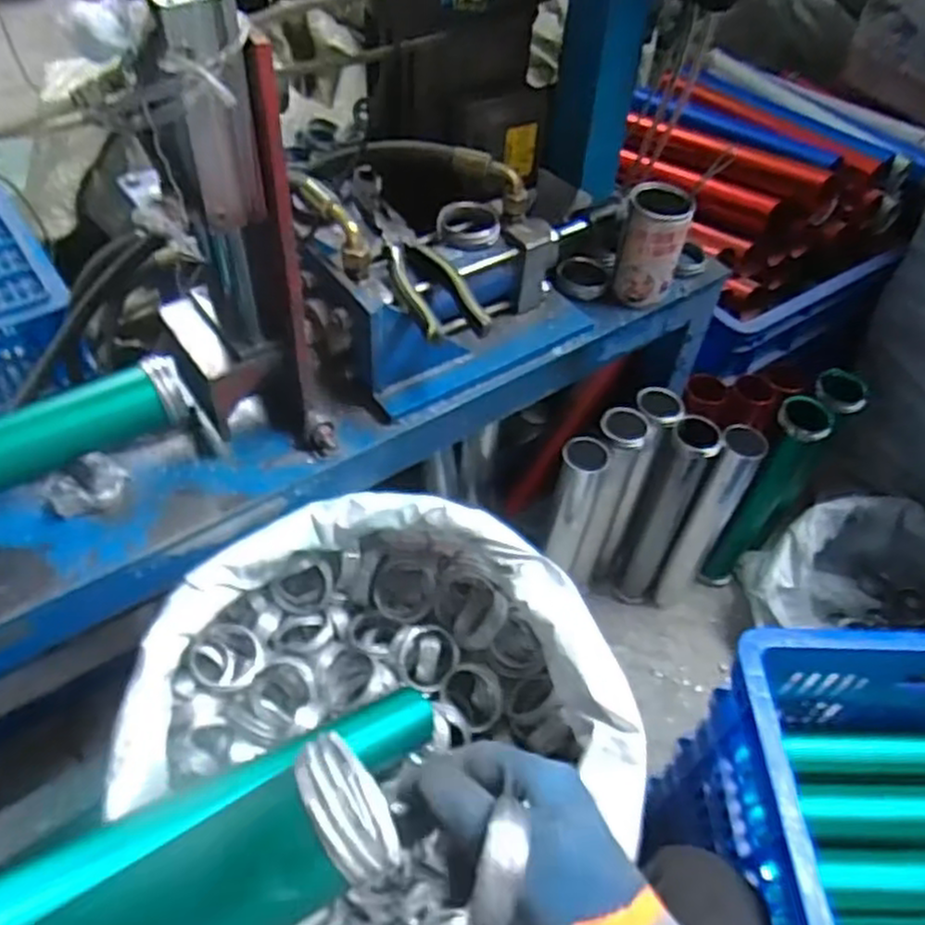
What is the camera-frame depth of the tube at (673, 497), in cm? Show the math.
Edge pixels: (705, 418), (617, 597)
True size across the view ≈ 27.1 cm
Size in the image = sqrt((705 - 617)^2 + (597 - 418)^2) = 199 px
Focal length ≈ 740 px
Distance from the camera = focal length * true size / size in the image = 740 * 27.1 / 199 = 100.8 cm
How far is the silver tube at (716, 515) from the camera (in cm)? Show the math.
Edge pixels: (749, 426), (667, 607)
True size across the view ≈ 26.5 cm
Size in the image = sqrt((749 - 667)^2 + (607 - 426)^2) = 199 px
Distance from the camera = focal length * true size / size in the image = 740 * 26.5 / 199 = 98.5 cm
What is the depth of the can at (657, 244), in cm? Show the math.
Edge pixels: (665, 183), (639, 308)
True size across the view ≈ 13.3 cm
Size in the image = sqrt((665 - 639)^2 + (308 - 183)^2) = 128 px
Distance from the camera = focal length * true size / size in the image = 740 * 13.3 / 128 = 76.9 cm
